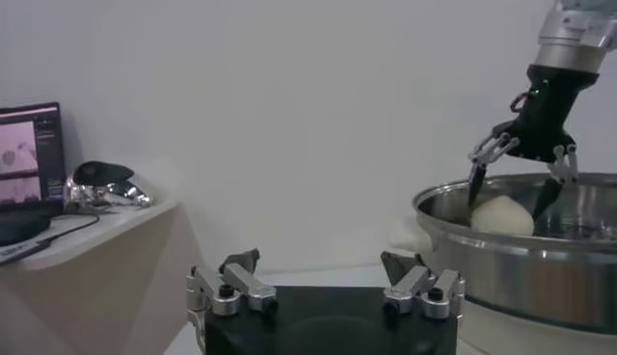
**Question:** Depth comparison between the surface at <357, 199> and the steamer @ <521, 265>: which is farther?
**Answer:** The surface at <357, 199> lies farther out.

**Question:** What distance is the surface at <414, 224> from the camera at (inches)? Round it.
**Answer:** I'd estimate 15 inches.

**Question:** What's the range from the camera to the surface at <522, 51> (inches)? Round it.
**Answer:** Maybe 25 inches.

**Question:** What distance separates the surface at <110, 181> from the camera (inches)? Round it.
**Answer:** Depth: 26 inches.

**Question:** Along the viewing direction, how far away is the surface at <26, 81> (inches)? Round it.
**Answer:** The surface at <26, 81> sits about 29 inches away.

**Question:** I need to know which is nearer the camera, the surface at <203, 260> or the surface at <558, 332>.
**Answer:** the surface at <558, 332>

